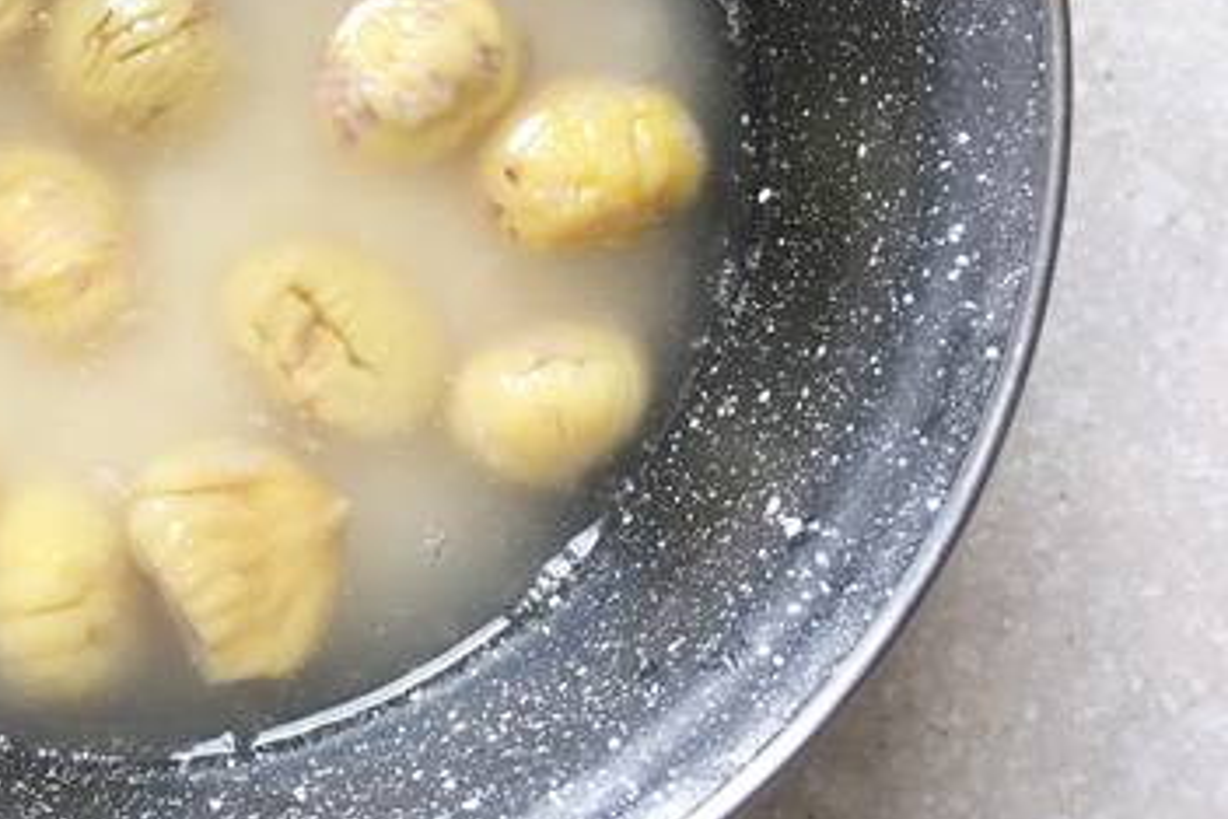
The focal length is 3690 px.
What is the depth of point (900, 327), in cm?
44.4
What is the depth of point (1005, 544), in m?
0.48
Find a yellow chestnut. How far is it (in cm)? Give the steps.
Position in the image: (593, 162)
Opposite edges: (484, 187), (701, 138)
Size in pixels = √((701 − 484)² + (187 − 138)²) = 222 px
Actual size ≈ 2.9 cm
Depth = focal length × actual size / size in pixels = 3690 × 2.9 / 222 = 48.2 cm
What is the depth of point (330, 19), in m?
0.49
